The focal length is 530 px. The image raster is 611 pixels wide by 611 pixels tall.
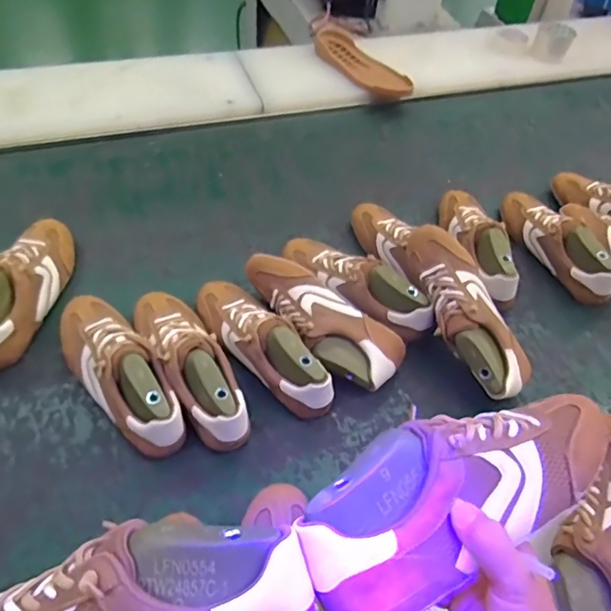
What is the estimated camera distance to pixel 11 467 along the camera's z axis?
2.069 feet

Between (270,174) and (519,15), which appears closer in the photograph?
(270,174)

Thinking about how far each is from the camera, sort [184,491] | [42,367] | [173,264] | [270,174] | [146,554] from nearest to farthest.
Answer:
[146,554] → [184,491] → [42,367] → [173,264] → [270,174]

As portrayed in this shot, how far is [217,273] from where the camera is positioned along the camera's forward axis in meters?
0.854

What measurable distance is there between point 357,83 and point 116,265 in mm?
697

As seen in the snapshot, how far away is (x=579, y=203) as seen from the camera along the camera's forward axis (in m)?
1.016

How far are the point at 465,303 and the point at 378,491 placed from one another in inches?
16.31

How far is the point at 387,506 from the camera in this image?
0.344 meters

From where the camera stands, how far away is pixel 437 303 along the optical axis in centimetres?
75.3

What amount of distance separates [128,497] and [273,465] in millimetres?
175

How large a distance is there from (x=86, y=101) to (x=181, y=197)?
324 mm

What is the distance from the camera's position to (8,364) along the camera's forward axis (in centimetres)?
71.9

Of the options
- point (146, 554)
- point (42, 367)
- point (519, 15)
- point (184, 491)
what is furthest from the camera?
point (519, 15)

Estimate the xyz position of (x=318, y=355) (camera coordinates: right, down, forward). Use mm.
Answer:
(18, 68, 726)

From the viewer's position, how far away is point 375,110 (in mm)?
1218

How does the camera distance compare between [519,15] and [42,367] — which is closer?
[42,367]

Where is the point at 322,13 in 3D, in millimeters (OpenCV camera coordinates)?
(49, -812, 1463)

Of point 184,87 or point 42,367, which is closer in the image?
point 42,367

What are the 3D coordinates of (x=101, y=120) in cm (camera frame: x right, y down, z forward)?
(-41.1, -37.2, 106.0)

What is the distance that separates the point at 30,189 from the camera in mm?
949

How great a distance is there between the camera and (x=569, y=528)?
53.9cm

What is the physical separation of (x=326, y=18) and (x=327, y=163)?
1.948 ft

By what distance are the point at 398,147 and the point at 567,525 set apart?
31.98 inches
